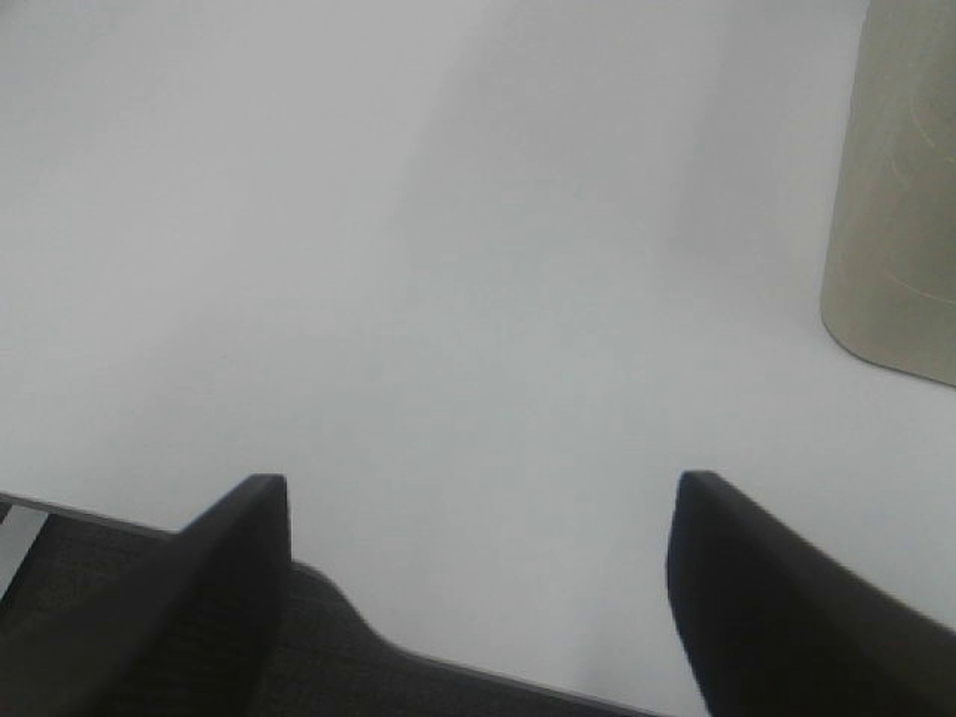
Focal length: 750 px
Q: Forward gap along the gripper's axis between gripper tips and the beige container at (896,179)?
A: Estimated 7.5 inches.
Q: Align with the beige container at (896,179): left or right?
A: Hmm, right.
